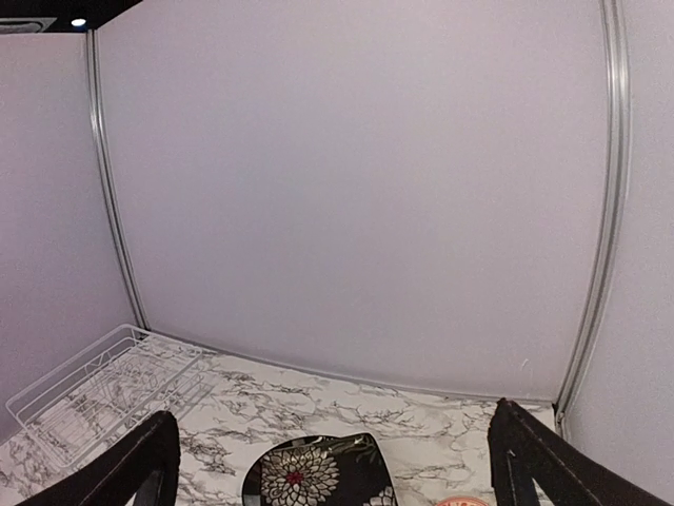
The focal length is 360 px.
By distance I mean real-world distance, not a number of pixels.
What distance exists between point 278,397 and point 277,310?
0.201 meters

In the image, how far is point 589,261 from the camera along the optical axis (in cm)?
52.8

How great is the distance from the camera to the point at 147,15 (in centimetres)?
68.6

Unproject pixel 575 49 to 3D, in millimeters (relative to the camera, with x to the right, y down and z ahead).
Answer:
(394, -319, 423)

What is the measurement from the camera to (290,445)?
56.1 centimetres

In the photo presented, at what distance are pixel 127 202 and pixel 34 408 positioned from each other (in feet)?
2.051

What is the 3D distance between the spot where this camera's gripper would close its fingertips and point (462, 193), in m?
0.561

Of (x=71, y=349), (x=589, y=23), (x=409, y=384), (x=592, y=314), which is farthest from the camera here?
(x=71, y=349)

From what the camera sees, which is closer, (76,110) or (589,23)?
(589,23)

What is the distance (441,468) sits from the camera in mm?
529

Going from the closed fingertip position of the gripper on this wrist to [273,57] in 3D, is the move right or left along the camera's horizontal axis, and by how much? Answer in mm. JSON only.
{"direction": "left", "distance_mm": 105}

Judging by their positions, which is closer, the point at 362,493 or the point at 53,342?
the point at 362,493

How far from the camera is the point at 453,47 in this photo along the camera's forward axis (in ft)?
1.649

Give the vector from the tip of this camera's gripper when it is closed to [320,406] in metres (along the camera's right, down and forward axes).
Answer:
(-0.016, 0.275, 0.621)

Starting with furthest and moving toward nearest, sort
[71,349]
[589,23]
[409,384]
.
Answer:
[71,349] → [409,384] → [589,23]

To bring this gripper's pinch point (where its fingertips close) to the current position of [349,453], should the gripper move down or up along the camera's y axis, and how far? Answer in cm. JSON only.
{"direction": "down", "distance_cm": 27.9}

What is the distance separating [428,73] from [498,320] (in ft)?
1.527

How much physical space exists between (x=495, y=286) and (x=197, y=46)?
78.0 cm

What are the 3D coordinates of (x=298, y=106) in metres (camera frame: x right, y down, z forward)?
(-0.055, -0.266, 0.641)

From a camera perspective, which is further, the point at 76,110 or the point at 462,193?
the point at 76,110

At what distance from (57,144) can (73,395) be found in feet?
2.155

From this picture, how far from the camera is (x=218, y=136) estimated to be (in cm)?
72.8

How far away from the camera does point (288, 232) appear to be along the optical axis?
74.4cm

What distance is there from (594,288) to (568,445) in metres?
0.622

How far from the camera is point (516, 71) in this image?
477mm

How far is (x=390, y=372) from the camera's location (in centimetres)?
76.7

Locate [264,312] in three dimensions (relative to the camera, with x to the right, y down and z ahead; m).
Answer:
(-0.149, 0.148, 0.846)
